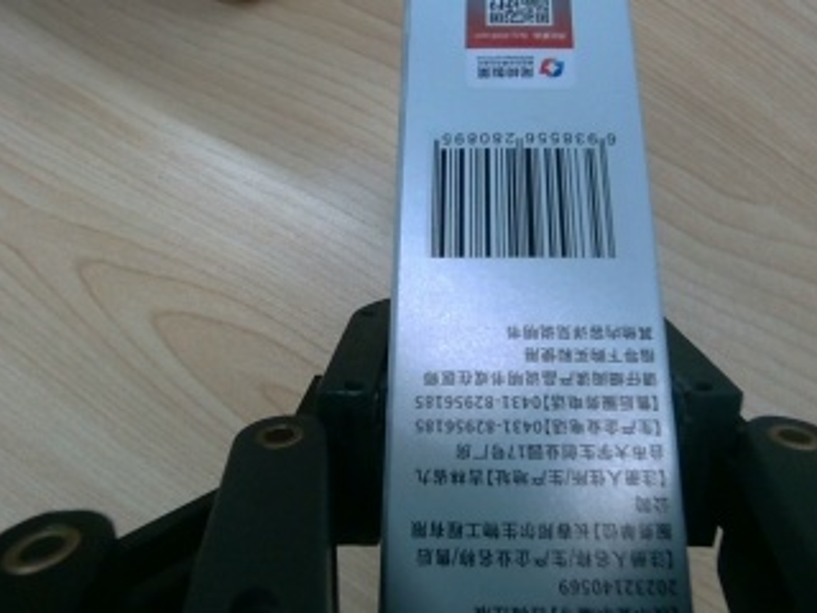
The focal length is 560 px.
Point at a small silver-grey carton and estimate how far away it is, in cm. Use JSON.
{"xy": [517, 256], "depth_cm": 7.7}
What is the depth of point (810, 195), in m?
0.178
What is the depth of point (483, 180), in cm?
8.0
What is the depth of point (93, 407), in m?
0.157
